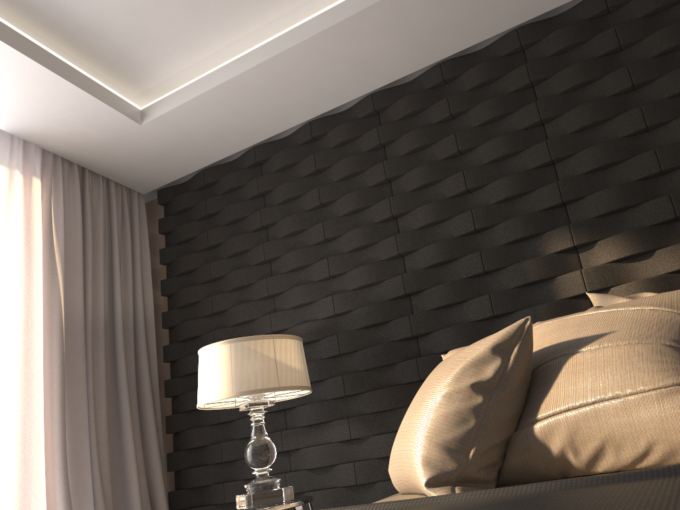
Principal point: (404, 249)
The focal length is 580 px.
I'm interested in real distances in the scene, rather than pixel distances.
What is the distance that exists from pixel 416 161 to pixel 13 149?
2006mm

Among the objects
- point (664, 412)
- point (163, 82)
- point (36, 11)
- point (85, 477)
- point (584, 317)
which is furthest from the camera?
point (163, 82)

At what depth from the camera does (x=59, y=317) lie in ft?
9.30

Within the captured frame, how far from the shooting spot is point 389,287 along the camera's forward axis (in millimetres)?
2796

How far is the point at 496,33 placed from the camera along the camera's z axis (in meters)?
2.78

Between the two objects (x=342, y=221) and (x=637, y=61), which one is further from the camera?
(x=342, y=221)

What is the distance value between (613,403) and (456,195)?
1619 mm

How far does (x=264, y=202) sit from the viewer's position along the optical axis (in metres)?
3.32

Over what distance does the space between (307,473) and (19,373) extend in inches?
54.6

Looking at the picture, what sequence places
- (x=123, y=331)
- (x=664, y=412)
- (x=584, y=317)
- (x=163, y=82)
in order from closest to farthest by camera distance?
1. (x=664, y=412)
2. (x=584, y=317)
3. (x=163, y=82)
4. (x=123, y=331)

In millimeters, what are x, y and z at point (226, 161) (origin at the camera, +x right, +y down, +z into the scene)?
(-1091, -542, 3592)

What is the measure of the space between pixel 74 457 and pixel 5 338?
64cm

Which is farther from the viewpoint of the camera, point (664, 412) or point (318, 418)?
point (318, 418)

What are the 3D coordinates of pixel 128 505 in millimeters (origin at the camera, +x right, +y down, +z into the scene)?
(-1364, 1264, 2887)

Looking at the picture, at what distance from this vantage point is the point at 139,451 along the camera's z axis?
3.09 metres

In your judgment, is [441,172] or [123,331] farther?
[123,331]

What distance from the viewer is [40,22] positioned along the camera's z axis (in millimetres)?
2499

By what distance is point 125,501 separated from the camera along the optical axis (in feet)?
9.54

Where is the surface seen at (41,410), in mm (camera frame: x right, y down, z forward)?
(-1635, 725, 2632)

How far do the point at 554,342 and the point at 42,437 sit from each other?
2.36m

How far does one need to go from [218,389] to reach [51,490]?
1087mm

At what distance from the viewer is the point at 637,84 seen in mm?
2441

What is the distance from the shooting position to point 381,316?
2.77 m
